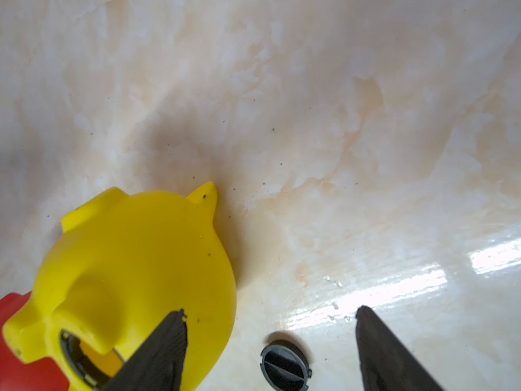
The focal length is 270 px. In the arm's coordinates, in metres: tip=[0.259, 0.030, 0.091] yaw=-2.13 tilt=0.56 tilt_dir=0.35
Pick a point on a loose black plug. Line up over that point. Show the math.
Loose black plug: pixel (285, 369)
Going straight down, the gripper lands at: (329, 243)
Error right in the image ≈ -0.028 m
Error up in the image ≈ -0.093 m
Image right, in the arm's axes = (cos(yaw), sin(yaw)) = (cos(-2.13), sin(-2.13)) = (-0.531, -0.848)
Image up, in the arm's axes = (-sin(yaw), cos(yaw)) = (0.848, -0.531)
Move = error right × image right + error up × image up = -0.028 × (-0.531, -0.848) + (-0.093) × (0.848, -0.531) = (-0.064, 0.073) m
New position = tip + move = (0.259, 0.030) + (-0.064, 0.073) = (0.195, 0.103) m
Distance to move = √((-0.064)² + 0.073²) = 0.097 m
Lined up before moving (within 0.02 m)? 0.097 ≥ 0.02, so no
